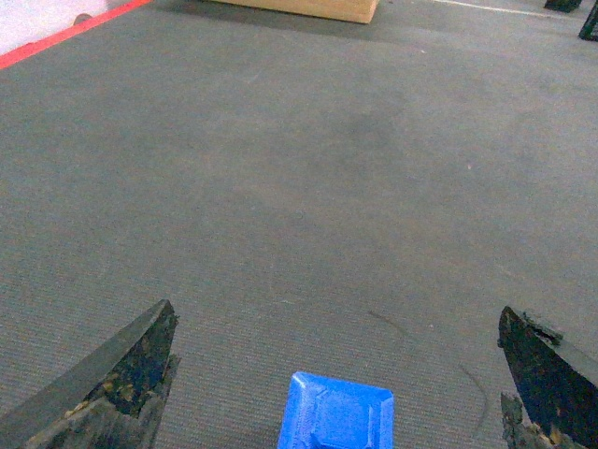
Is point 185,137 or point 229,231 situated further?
point 185,137

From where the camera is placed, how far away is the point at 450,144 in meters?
0.482

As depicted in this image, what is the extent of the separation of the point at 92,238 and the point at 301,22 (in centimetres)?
71.4

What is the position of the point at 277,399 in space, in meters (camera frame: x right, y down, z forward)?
(-0.019, 0.102, 0.231)

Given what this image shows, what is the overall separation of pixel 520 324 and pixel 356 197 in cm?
29.4

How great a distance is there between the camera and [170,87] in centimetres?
54.3

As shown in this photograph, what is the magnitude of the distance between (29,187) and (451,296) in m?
0.394

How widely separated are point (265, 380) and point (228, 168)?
23.7cm

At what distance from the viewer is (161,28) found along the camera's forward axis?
73.6cm

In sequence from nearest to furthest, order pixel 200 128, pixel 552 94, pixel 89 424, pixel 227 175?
pixel 89 424
pixel 227 175
pixel 200 128
pixel 552 94

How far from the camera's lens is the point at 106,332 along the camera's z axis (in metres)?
0.255

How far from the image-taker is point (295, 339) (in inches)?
10.27

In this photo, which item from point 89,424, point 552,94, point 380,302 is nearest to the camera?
point 89,424

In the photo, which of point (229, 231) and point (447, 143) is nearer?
point (229, 231)

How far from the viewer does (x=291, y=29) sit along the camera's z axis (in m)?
0.792

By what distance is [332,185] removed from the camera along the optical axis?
39.4 centimetres

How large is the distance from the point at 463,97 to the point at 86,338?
59.9 cm

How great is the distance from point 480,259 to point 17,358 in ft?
1.157

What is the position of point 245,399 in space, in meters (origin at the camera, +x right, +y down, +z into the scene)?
(-0.038, 0.101, 0.230)

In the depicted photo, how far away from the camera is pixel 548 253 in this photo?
1.132 feet

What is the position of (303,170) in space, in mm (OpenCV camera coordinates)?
(-5, -69, 411)

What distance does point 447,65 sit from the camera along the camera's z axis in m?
0.709
